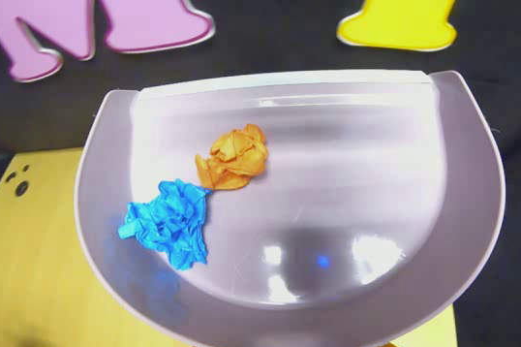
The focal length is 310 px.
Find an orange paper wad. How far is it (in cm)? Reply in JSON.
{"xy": [233, 157], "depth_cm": 14.8}
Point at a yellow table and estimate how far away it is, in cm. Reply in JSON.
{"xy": [47, 295], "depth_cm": 43.4}
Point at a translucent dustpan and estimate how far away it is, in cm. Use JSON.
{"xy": [338, 218], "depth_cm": 14.2}
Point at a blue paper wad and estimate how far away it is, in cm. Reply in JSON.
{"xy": [169, 223], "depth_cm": 14.3}
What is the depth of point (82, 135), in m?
0.55
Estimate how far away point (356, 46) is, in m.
0.34
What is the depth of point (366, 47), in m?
0.34
